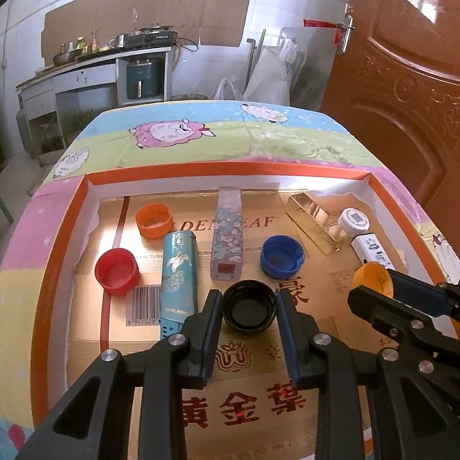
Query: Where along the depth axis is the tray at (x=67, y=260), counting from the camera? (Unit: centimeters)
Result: about 12.5cm
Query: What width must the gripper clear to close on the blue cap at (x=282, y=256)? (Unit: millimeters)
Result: about 30mm
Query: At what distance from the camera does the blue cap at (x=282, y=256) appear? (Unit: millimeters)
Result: about 161mm
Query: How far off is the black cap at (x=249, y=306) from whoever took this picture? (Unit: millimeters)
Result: about 128mm
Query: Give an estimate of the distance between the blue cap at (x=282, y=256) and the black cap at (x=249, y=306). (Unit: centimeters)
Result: about 4.9cm
